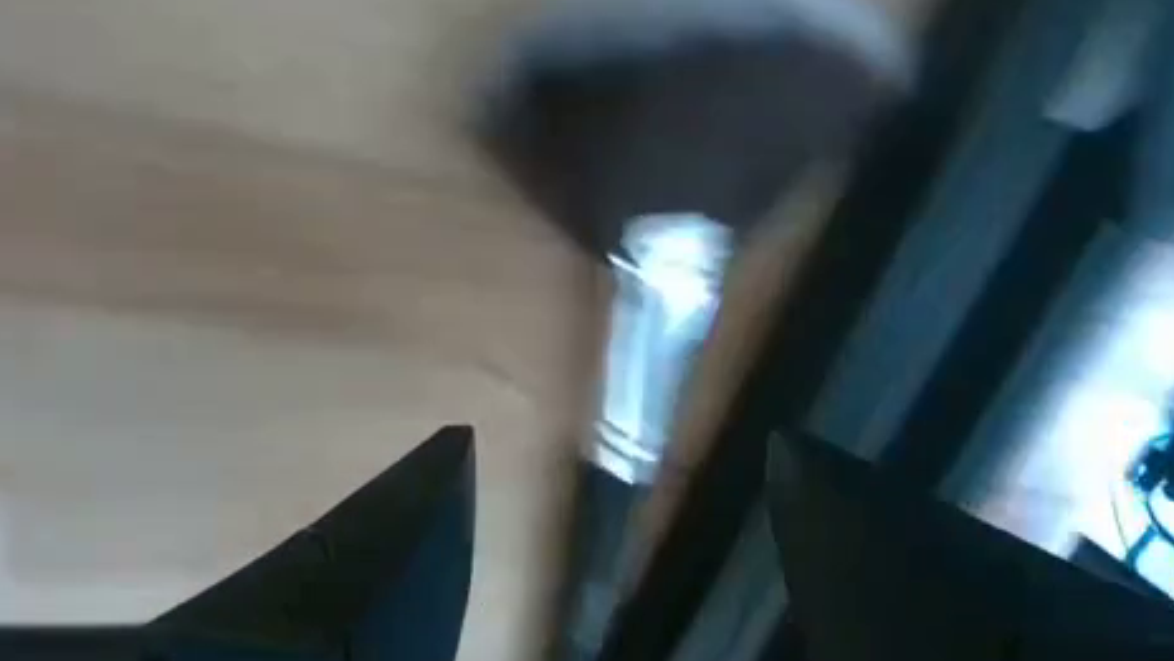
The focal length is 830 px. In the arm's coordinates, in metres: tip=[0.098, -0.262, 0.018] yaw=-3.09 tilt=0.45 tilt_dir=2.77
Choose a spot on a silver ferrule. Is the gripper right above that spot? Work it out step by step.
Silver ferrule: pixel (669, 262)
Spot straight below the gripper: (527, 331)
Gap right in the picture ≈ 0.025 m
Gap up in the picture ≈ 0.010 m
Picture right, in the arm's axes = (cos(yaw), sin(yaw)) = (cos(-3.09), sin(-3.09)) = (-0.999, -0.052)
Picture up, in the arm's axes = (-sin(yaw), cos(yaw)) = (0.052, -0.999)
Move = gap right × picture right + gap up × picture up = 0.025 × (-0.999, -0.052) + 0.010 × (0.052, -0.999) = (-0.024, -0.011) m
Goal = tip + move = (0.098, -0.262) + (-0.024, -0.011) = (0.074, -0.273) m
Length of the move = √((-0.024)² + (-0.011)²) = 0.026 m
Lined up (within 0.02 m)? 0.026 ≥ 0.02, so no
